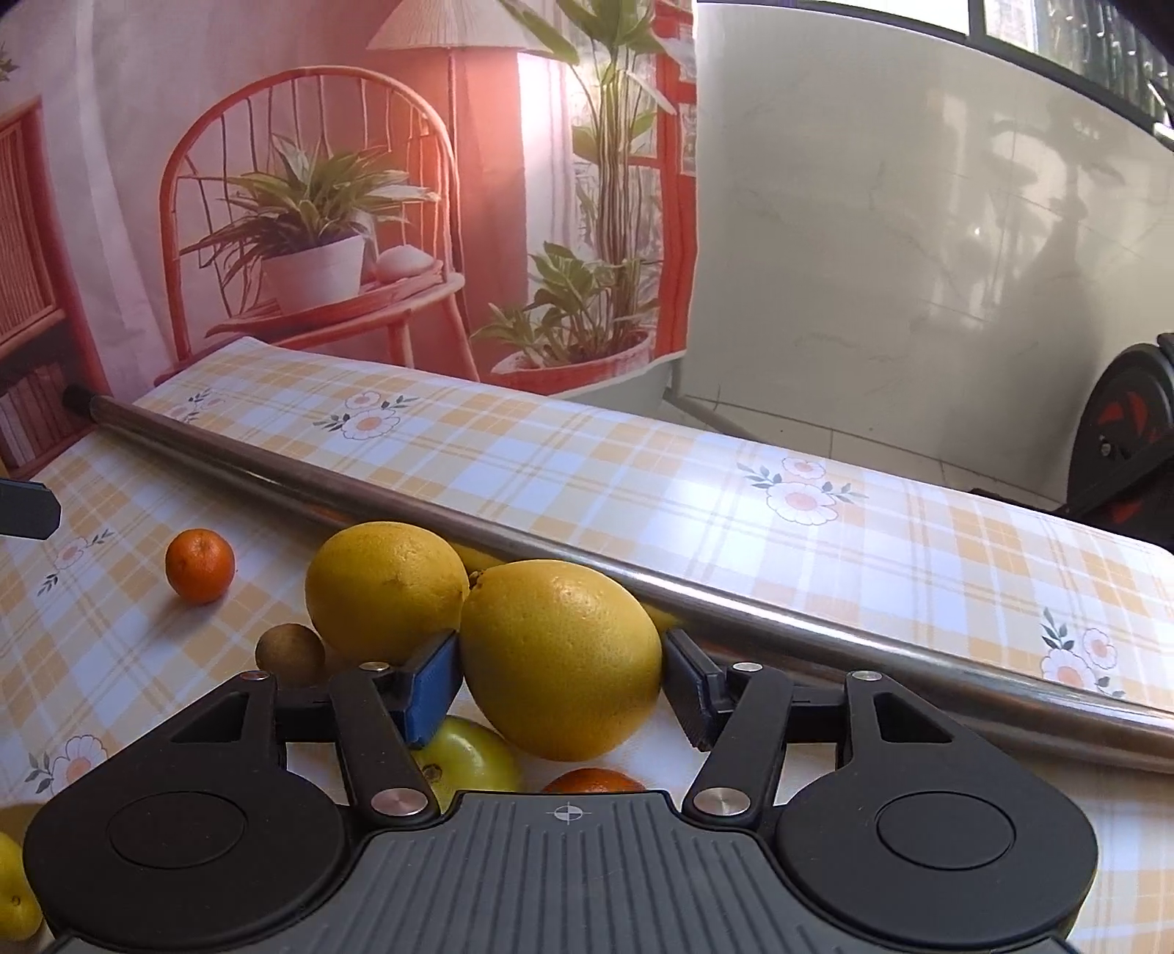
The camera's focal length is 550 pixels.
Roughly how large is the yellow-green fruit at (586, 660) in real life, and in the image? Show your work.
Actual size: about 4.4 cm
Endpoints: (461, 660), (660, 660)
Apparent size = 660 - 461 = 199 px
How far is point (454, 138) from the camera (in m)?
0.620
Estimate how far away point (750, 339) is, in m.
1.151
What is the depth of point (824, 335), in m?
1.074
